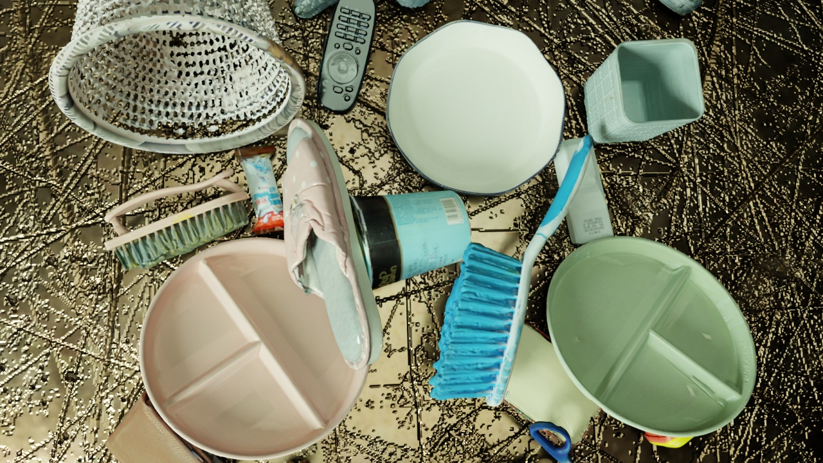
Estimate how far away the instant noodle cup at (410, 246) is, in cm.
63.9
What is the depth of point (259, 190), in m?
0.649
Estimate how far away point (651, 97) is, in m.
0.624
